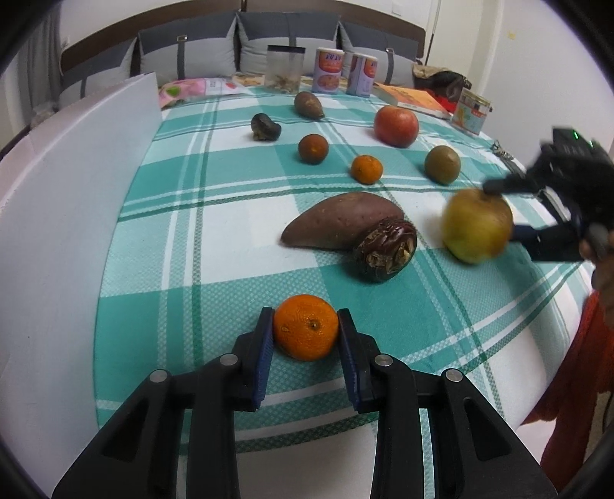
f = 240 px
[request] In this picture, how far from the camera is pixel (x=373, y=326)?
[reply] about 0.131m
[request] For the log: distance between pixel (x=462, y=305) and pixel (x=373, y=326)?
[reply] about 0.077m
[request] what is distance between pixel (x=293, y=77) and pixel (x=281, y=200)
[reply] about 0.423m
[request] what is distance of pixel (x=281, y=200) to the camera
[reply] about 0.194m
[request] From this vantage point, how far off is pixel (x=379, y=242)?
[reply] about 0.130m
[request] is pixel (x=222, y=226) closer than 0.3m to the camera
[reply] yes
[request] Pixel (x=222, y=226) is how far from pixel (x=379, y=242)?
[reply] about 0.113m
